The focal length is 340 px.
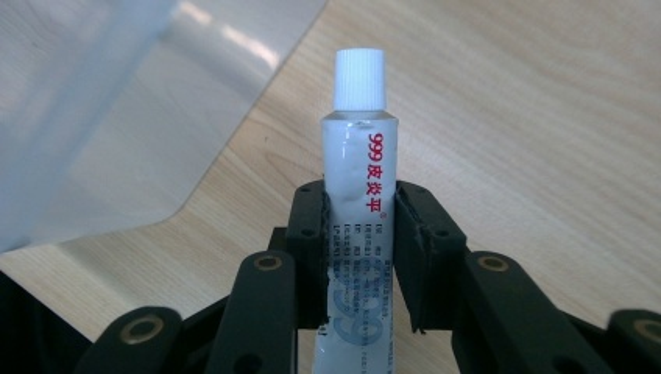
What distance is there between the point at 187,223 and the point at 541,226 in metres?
0.176

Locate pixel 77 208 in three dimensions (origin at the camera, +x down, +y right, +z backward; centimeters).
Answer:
(1.1, -13.5, -18.0)

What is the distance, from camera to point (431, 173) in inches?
6.54

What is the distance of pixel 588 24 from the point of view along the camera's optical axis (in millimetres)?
163

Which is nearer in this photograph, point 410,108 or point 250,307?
point 250,307

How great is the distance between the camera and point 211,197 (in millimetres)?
175

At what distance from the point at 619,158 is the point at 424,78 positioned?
99 millimetres

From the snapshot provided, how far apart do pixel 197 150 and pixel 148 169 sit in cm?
2.8

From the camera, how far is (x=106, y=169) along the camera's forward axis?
179mm

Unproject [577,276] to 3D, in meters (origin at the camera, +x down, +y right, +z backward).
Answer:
(0.043, 0.117, -0.159)

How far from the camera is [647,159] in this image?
0.158 meters

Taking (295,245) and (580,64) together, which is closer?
(295,245)

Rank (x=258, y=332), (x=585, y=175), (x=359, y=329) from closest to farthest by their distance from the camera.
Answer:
(x=258, y=332) < (x=359, y=329) < (x=585, y=175)

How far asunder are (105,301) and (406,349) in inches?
6.20

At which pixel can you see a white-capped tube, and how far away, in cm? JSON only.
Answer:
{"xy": [359, 187], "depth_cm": 9.1}

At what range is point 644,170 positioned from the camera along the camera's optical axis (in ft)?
0.519

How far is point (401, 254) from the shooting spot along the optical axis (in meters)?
0.091

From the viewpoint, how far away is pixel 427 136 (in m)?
0.167
